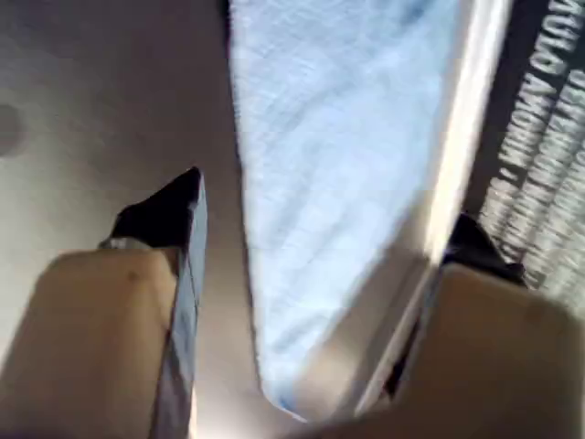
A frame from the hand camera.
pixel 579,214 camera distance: 68 cm
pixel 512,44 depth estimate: 55 cm
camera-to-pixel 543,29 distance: 52 cm
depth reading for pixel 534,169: 66 cm
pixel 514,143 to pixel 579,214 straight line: 15 cm
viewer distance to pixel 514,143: 65 cm
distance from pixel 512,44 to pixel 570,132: 14 cm
